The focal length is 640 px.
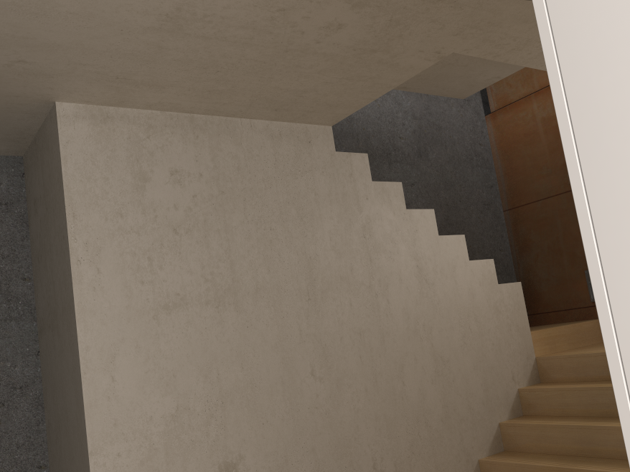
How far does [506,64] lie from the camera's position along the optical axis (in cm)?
412

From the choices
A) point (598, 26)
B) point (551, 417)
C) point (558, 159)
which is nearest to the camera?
point (598, 26)

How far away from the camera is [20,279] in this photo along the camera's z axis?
3443 mm

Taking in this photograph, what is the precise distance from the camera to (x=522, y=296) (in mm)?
4547

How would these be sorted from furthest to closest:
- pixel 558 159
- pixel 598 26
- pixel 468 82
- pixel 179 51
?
pixel 558 159, pixel 468 82, pixel 179 51, pixel 598 26

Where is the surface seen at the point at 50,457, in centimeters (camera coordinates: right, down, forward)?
(-138, 116, 329)

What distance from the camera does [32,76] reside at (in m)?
2.68

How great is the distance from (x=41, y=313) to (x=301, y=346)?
138 cm

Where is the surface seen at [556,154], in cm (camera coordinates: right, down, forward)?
(205, -69, 545)

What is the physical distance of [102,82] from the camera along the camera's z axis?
2.83 meters

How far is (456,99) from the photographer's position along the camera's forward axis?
587cm

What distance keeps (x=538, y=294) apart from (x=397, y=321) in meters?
2.31

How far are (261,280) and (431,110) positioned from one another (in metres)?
2.95

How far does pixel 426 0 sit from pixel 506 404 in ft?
9.13

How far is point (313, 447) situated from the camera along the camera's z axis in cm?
332

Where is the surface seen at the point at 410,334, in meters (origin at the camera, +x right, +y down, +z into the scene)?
(0.58, 0.60, 3.87)

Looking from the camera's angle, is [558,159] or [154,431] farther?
[558,159]

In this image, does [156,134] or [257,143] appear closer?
[156,134]

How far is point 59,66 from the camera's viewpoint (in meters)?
2.63

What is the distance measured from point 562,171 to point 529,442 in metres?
2.45

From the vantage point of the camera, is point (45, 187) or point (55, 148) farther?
point (45, 187)

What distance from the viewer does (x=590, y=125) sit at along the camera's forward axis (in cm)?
91

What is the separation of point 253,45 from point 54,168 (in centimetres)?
113
